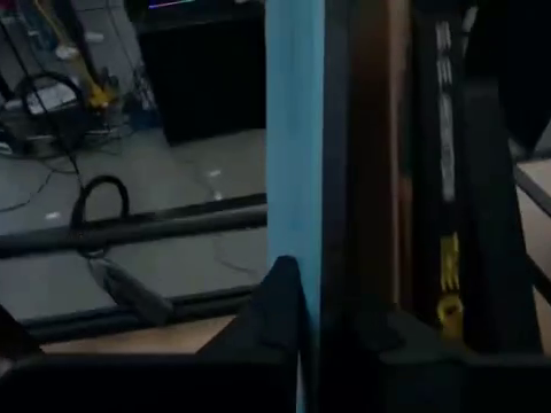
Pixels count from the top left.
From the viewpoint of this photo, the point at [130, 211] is 1.6 m away.
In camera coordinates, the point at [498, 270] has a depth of 0.1 m.
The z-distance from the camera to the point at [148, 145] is 1.9 m.
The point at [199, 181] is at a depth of 1.7 m.
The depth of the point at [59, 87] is 1.9 m.
